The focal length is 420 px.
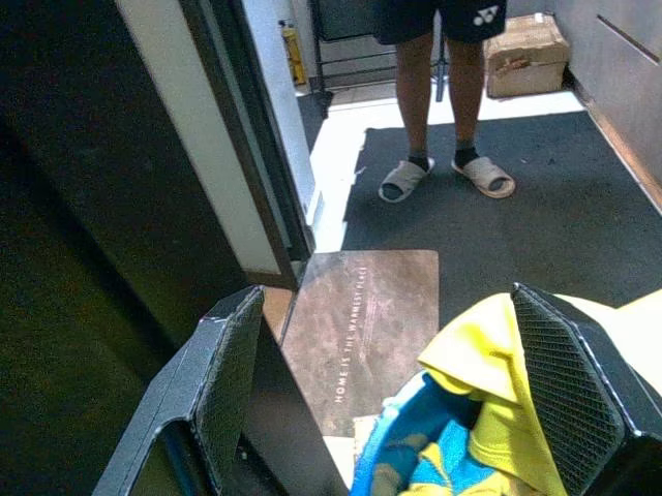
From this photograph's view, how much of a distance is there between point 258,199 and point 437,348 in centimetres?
71.8

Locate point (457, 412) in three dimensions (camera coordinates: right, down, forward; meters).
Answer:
(0.115, 0.150, 0.394)

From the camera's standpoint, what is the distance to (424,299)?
3.481 feet

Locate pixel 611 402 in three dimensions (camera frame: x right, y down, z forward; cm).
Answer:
(4.5, 2.5, 6.9)

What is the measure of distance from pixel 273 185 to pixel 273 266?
215 millimetres

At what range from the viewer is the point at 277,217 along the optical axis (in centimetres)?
112.6

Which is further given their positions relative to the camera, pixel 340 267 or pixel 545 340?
pixel 340 267

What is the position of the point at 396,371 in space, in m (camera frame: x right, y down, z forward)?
(0.137, 0.264, 0.933)

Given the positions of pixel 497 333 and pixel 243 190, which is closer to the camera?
pixel 497 333

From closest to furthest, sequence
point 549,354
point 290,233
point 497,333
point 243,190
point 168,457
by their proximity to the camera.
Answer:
point 168,457 < point 549,354 < point 497,333 < point 243,190 < point 290,233

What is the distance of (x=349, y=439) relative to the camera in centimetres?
85.3

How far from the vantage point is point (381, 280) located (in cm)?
113.3

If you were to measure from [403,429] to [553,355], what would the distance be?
287 mm

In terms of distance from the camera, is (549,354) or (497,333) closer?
(549,354)

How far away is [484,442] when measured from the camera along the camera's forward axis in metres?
0.36

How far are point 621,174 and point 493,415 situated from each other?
4.105 feet

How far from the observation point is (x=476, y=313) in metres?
0.34

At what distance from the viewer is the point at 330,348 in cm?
100.9

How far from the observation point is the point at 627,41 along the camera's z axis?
124.1 cm

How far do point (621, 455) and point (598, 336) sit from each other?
0.02 metres

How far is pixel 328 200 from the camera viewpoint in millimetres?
1443

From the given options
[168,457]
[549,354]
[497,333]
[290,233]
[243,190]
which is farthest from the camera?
[290,233]

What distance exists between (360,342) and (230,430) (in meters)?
0.94
